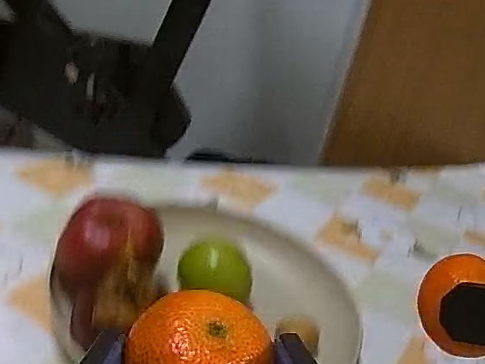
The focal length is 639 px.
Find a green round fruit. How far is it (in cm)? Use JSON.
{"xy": [215, 267], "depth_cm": 34.5}
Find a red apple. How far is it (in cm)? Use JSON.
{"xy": [111, 237], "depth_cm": 33.5}
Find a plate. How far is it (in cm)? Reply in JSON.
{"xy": [320, 293], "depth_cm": 39.2}
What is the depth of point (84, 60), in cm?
84.3
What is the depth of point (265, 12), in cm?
121.5
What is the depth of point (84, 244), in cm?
33.3
